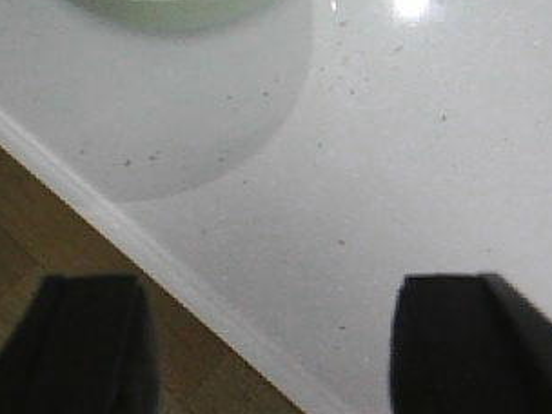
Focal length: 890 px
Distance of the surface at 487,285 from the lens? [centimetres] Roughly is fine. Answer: 11
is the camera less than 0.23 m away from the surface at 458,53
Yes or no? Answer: No
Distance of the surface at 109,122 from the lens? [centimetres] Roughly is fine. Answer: 33
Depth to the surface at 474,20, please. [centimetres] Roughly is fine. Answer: 35
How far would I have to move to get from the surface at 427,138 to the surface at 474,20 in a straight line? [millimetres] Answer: 56
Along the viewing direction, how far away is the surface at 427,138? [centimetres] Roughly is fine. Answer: 33
